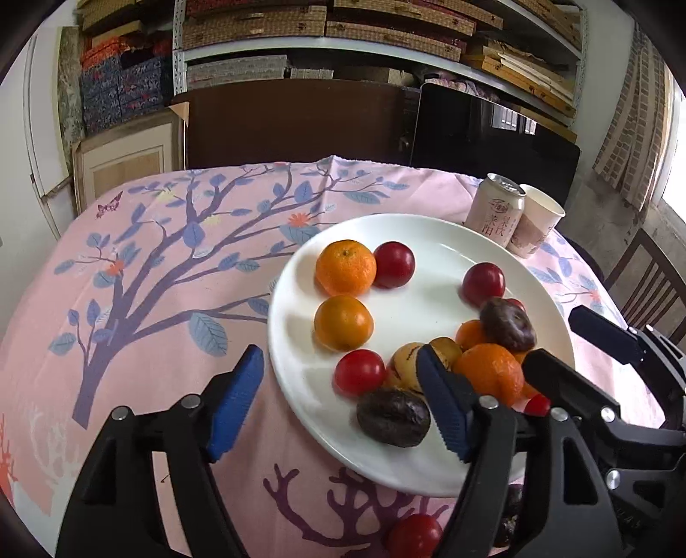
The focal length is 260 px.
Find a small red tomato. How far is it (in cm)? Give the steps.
Location: (360, 372)
Edge pixels: (334, 381), (384, 362)
Apparent span = sqrt((384 - 334)^2 + (381 - 362)^2) = 53 px
Physical span: about 3.2 cm
Depth = focal length * physical span / apparent span = 260 * 3.2 / 53 = 15.7 cm
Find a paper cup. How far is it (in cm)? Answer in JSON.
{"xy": [541, 213], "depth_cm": 24.5}
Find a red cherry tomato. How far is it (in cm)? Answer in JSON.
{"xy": [484, 280], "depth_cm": 20.4}
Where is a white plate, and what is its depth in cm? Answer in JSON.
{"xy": [427, 308], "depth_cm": 21.8}
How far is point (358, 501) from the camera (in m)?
0.11
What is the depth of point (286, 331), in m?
0.17
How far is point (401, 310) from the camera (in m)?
0.21
